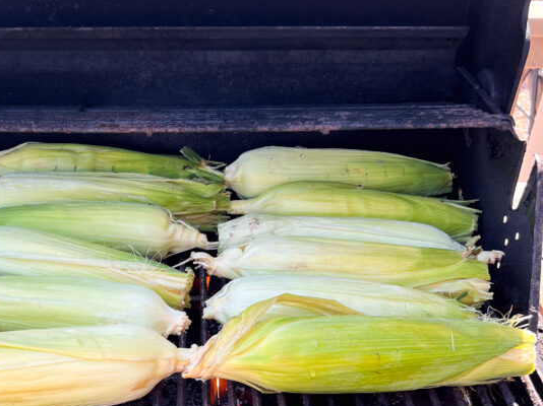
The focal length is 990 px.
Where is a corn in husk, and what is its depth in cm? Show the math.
Position in the image: (362, 351)
Edges: (193, 351), (534, 351)
Size in the image = 534 - 193 = 341 px
Physical size ~ 25.4 cm
Depth = focal length * physical size / size in the image = 990 * 25.4 / 341 = 73.7 cm
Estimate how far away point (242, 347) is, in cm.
74.0
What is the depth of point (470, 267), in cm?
83.7
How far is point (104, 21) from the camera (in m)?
0.94
